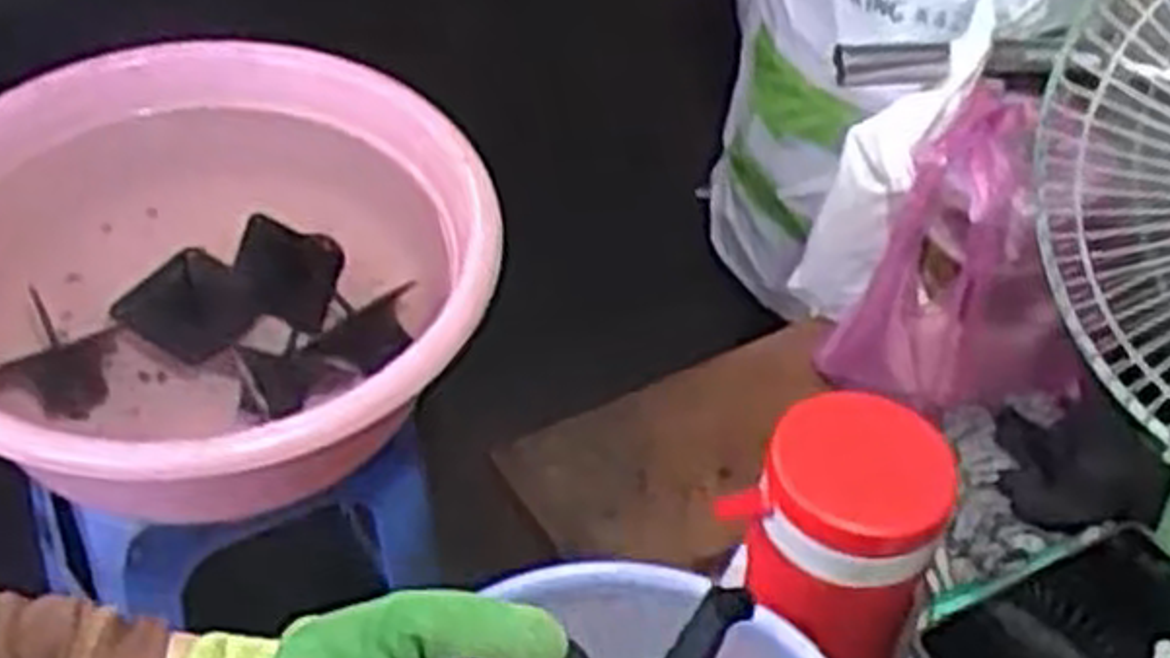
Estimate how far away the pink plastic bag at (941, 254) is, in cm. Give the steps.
Edges: (985, 81), (985, 409)
True span ≈ 22.7 cm
Apparent span = 409 - 81 = 328 px
Focal length ≈ 1480 px
Depth = focal length · true span / apparent span = 1480 · 22.7 / 328 = 102.4 cm
